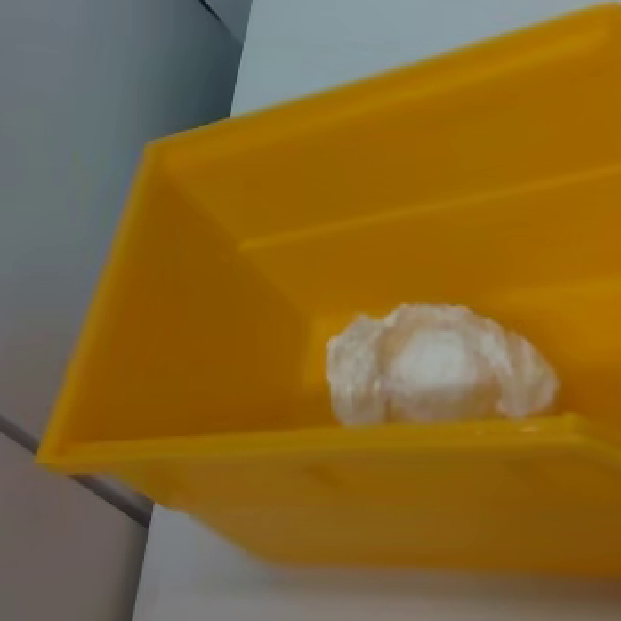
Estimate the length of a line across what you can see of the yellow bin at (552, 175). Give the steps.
Physical size: about 16.8 cm
Opposite edges: (397, 72), (397, 564)
Apparent size = 564 - 72 = 492 px
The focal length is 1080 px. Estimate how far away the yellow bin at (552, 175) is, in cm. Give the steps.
Distance from the camera = focal length * physical size / apparent size = 1080 * 16.8 / 492 = 36.9 cm
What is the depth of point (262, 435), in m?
0.301
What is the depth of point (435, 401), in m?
0.363
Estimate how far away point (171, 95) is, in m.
0.660
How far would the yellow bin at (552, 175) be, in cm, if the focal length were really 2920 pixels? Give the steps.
Distance from the camera = focal length * physical size / apparent size = 2920 * 16.8 / 492 = 99.7 cm
